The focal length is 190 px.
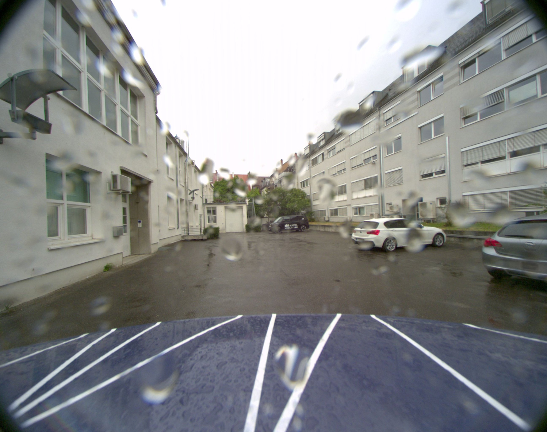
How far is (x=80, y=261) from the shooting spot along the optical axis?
16.7 feet

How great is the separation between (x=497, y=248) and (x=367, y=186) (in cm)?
1973

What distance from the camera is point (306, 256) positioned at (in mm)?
8245

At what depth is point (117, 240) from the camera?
659 centimetres

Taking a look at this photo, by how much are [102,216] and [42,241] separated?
1922 millimetres

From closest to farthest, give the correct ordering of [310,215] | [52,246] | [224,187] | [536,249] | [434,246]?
[536,249] → [52,246] → [434,246] → [310,215] → [224,187]

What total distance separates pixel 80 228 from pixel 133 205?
10.5 ft

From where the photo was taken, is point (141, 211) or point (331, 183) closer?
point (141, 211)

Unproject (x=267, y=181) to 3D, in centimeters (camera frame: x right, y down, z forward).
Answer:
(-211, -1067, 5560)

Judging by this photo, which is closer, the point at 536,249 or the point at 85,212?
the point at 536,249

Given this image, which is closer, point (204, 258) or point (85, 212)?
point (85, 212)

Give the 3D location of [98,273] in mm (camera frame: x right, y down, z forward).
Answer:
(-5302, 1653, 5790)

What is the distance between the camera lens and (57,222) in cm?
487

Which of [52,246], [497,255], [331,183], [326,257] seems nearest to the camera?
[497,255]

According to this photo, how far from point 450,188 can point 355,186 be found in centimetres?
1044

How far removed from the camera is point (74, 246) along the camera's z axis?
5.32 m

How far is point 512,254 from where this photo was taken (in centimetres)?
384

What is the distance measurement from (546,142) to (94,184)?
20.3 meters

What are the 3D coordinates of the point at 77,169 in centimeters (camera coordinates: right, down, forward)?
(-523, -130, 508)

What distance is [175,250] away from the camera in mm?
11027

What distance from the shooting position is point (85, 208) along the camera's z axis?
18.8 feet

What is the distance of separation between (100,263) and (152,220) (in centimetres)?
382

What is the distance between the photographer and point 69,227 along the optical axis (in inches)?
221
